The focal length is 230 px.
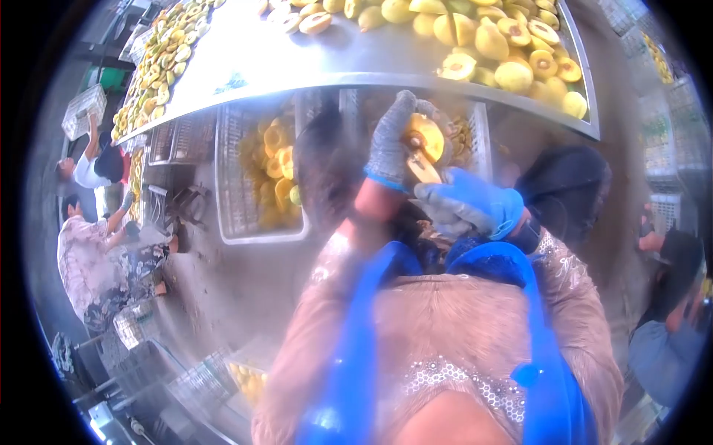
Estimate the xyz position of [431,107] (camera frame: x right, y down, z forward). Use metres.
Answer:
(0.062, -0.134, 0.226)

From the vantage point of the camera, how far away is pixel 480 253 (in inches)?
9.44

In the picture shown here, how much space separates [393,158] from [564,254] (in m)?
0.267

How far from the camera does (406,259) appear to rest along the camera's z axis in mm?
304

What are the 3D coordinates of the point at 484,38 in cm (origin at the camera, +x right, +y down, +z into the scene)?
(17.6, -30.9, 24.4)

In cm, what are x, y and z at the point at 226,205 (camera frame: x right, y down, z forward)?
(-50.1, -7.2, 64.1)

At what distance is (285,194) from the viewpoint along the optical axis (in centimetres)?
68.3

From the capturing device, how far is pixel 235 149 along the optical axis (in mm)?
677

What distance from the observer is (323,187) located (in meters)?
0.374

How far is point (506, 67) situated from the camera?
251 mm

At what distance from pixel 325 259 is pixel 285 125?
1.730 feet

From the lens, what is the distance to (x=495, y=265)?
10.01 inches

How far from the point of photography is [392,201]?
291 millimetres

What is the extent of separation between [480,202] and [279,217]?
2.376 ft

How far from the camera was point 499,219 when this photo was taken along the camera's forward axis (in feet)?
0.806
